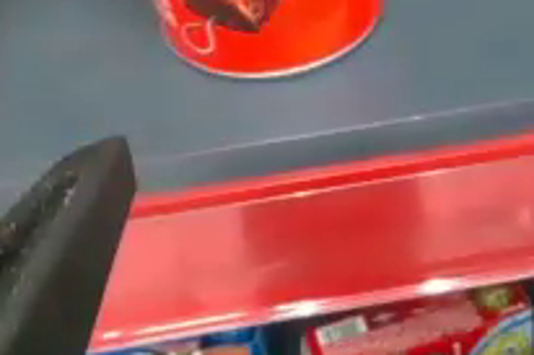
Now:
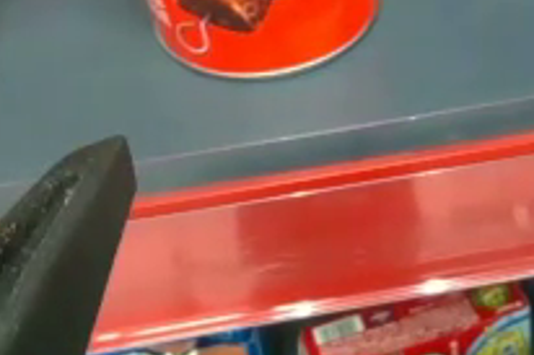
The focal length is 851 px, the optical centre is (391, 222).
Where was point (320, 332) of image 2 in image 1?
[323, 333]
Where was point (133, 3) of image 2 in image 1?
[140, 4]
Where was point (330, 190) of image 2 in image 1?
[332, 190]
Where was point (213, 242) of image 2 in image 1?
[216, 241]
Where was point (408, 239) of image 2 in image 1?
[411, 239]
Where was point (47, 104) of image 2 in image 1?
[55, 104]
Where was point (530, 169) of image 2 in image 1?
[533, 169]
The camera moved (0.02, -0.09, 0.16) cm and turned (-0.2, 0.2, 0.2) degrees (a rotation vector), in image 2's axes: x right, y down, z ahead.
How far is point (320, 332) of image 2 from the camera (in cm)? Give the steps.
In image 1: (323, 333)
Lens distortion: small
Without the rotation = (323, 333) rotated by (0.2, -0.2, -0.2) degrees = (320, 330)
Parallax in y = 330 - 332 = -2 px, too small to triangulate
Estimated depth ≈ 51.8 cm
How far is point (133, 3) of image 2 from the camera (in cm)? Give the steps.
In image 1: (140, 4)
Lens distortion: small
Without the rotation = (140, 4) rotated by (0.2, -0.2, -0.2) degrees = (136, 1)
Parallax in x = 136 - 133 = 3 px, too small to triangulate
Estimated depth ≈ 26.1 cm
